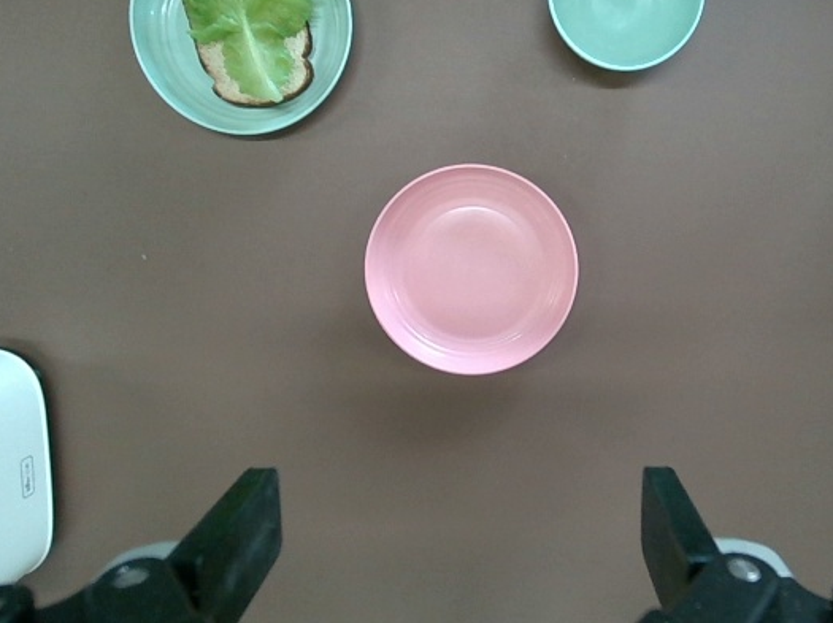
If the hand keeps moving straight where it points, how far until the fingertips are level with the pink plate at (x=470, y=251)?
Roughly 0.434 m.

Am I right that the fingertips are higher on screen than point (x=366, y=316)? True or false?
False.

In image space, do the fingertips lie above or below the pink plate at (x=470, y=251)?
Below.

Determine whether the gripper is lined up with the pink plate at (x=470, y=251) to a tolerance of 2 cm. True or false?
False.

